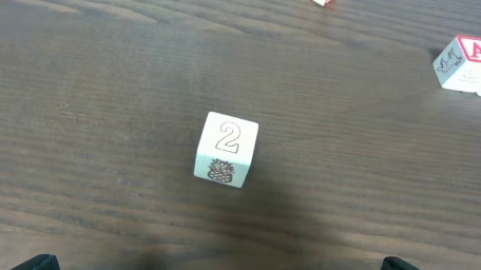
Does the block near (x=226, y=148) or the cube near (x=467, y=63) sit farther from the camera? The cube
In this image, is the block near (x=226, y=148) narrower than 1.3 centimetres? Answer yes or no. No
Length of the straight line joining the block near (x=226, y=148) and the cube near (x=467, y=63) (centimeters)? 20.8 centimetres
